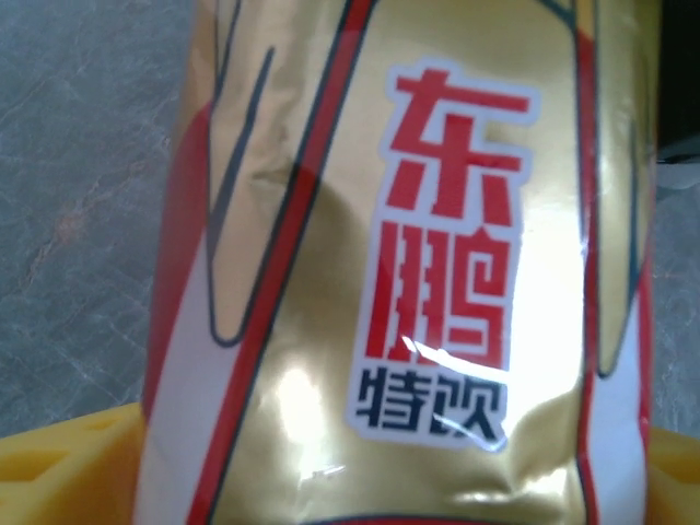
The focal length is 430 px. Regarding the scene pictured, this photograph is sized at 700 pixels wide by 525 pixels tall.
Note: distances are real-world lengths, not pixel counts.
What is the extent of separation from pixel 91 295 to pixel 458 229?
187mm

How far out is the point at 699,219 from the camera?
42.8cm

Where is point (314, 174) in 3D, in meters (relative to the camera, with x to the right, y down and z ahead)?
(-0.004, -0.012, 0.060)

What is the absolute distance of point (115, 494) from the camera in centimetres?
7.0

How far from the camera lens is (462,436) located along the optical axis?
56mm

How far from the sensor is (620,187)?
64 millimetres

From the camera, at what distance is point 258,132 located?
0.203 ft

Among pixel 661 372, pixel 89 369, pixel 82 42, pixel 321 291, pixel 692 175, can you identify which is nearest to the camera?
pixel 321 291

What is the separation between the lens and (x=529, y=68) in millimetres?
64

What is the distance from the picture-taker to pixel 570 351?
0.059 metres

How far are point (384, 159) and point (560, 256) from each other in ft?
0.094

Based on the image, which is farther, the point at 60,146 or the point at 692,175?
the point at 692,175

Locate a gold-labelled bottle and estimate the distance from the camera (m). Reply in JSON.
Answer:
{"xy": [416, 273], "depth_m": 0.059}

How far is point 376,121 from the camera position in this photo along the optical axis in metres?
0.061

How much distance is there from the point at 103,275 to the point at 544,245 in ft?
0.645

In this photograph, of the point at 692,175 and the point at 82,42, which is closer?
the point at 82,42

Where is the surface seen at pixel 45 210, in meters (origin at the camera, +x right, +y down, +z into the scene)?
(-0.140, -0.025, 0.199)

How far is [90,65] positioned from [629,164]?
0.269 m
